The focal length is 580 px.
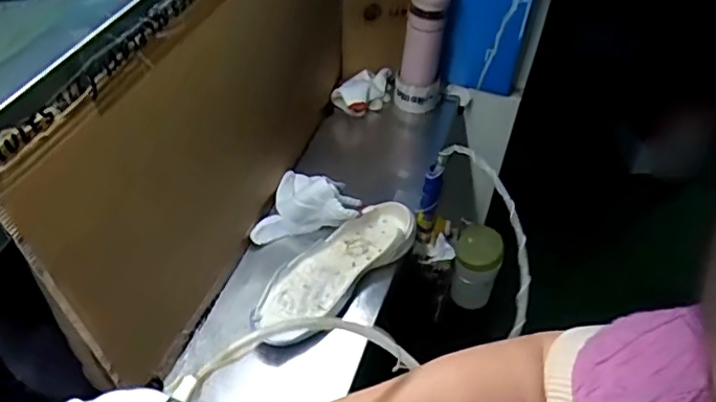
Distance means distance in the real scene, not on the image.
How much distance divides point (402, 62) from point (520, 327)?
0.659m

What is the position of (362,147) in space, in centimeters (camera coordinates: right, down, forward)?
(0.9, -10.6, 114.8)

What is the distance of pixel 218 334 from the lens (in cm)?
74.9

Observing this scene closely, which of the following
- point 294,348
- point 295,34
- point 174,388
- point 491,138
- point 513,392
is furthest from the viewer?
point 491,138

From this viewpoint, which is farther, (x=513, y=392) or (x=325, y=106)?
(x=325, y=106)

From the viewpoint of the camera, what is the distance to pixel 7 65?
434 mm

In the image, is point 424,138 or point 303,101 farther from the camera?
point 424,138

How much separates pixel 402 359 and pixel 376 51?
2.652ft

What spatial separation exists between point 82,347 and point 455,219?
892 millimetres

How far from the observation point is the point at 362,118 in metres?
1.114

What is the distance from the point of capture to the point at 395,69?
111.2cm

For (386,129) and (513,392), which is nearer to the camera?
(513,392)

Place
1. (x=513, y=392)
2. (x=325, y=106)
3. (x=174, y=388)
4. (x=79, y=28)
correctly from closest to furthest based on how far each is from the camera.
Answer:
(x=174, y=388)
(x=513, y=392)
(x=79, y=28)
(x=325, y=106)

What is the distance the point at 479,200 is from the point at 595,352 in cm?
94.4

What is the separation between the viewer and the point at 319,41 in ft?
3.243

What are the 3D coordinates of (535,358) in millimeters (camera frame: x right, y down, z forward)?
(109, 97, 358)

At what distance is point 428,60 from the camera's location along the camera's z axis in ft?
3.528

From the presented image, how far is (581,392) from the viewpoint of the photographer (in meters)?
0.318

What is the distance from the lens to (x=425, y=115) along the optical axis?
1142 mm

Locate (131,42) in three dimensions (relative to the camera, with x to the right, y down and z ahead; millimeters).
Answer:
(-193, -135, 496)

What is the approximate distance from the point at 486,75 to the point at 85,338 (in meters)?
0.880

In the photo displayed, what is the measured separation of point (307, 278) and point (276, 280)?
0.043m

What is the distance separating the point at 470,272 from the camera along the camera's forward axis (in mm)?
921
